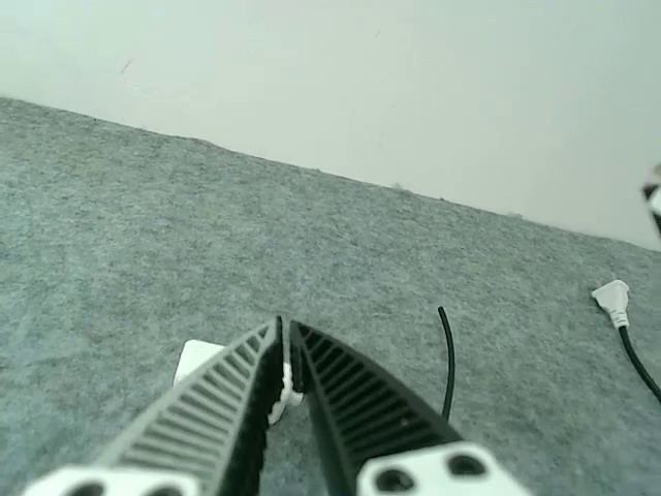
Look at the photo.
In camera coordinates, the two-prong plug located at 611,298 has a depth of 359 mm.
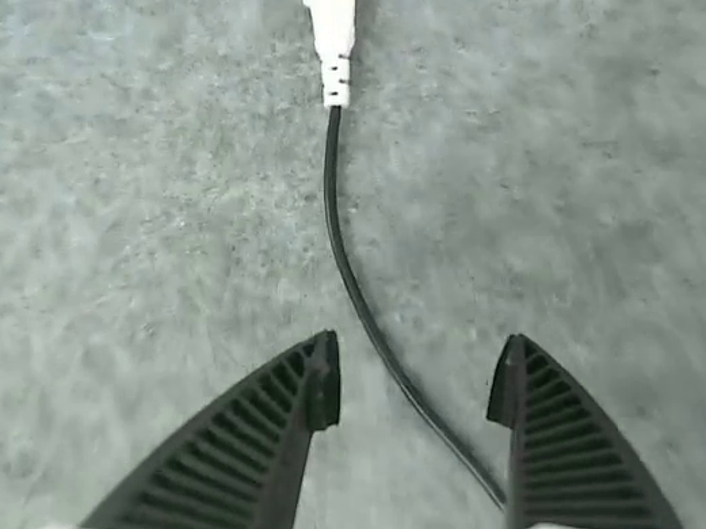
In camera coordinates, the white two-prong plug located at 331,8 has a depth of 178 mm.
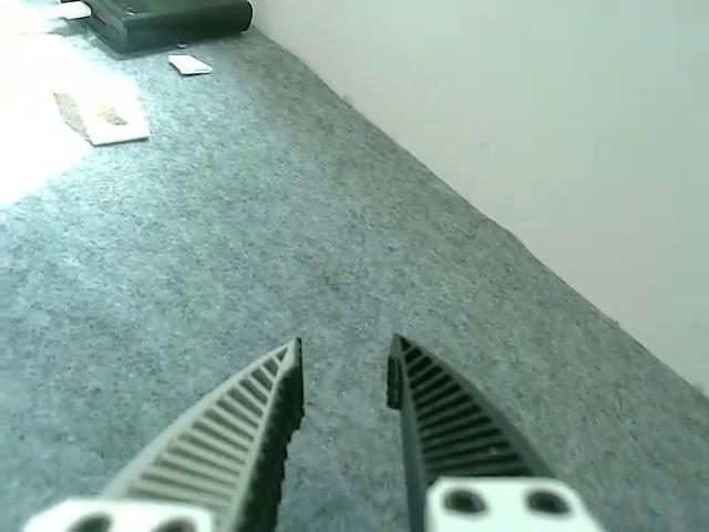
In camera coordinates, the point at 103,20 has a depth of 358 mm.
